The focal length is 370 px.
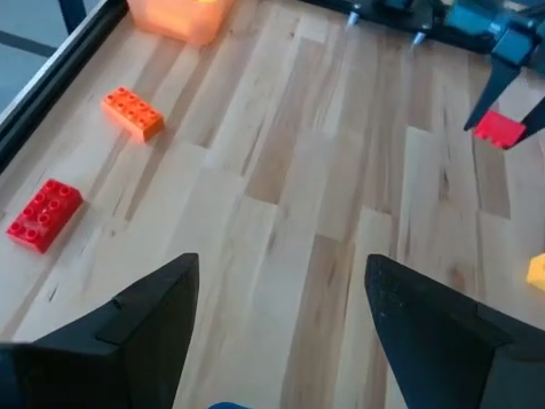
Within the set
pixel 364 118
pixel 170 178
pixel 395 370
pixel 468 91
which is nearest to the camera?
pixel 395 370

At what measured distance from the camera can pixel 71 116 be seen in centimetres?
39.8

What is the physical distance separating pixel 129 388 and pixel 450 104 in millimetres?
551

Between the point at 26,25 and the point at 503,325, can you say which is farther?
the point at 26,25

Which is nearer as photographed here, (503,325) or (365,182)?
(503,325)

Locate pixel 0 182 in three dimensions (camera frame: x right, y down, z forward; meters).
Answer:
(-0.264, -0.021, 0.344)

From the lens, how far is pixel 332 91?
0.489 m

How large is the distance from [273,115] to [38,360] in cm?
43.2

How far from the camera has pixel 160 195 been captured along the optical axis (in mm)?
368

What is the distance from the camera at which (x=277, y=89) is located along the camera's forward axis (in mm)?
473

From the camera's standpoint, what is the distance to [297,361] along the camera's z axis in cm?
31.2

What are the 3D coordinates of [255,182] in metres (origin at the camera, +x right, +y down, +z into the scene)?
(-0.018, -0.023, 0.396)

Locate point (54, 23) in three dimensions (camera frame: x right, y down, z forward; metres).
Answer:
(-1.024, -0.849, 1.687)

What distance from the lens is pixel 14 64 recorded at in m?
1.523

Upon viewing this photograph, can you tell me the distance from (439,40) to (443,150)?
0.222 metres

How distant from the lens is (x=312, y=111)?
1.519 feet

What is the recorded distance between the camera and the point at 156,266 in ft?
1.086

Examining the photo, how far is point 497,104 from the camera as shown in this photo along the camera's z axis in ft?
1.741

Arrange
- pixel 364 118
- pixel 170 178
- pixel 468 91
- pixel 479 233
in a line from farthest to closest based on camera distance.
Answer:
pixel 468 91, pixel 364 118, pixel 479 233, pixel 170 178

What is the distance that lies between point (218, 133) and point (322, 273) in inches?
7.64

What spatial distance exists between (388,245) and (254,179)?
155 mm

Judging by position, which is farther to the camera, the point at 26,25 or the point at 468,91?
the point at 26,25

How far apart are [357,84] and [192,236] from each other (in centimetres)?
30.9
